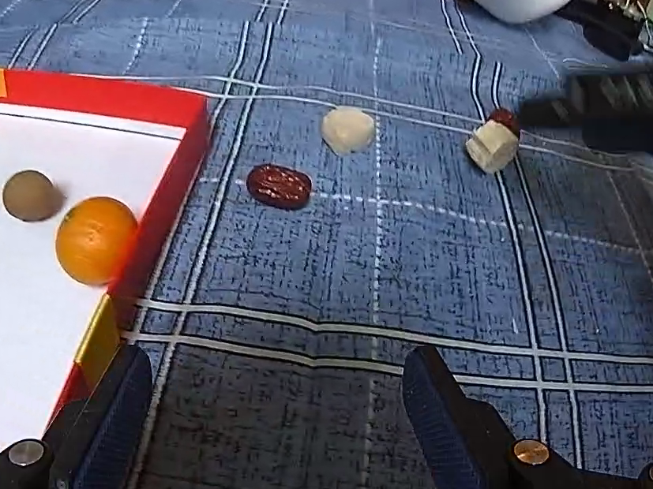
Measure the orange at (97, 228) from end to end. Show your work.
Real size: about 3.2 cm
Opposite edges: (73, 278), (113, 198)
Size in the image = sqrt((113 - 73)^2 + (278 - 198)^2) = 89 px
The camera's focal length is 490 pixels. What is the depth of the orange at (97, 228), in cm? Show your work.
Depth = focal length * real size / size in the image = 490 * 3.2 / 89 = 17.6 cm
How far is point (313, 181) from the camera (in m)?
0.227
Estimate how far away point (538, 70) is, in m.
0.328
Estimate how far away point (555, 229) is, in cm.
21.7
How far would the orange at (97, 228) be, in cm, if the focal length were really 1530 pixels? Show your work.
Depth = focal length * real size / size in the image = 1530 * 3.2 / 89 = 55.0 cm
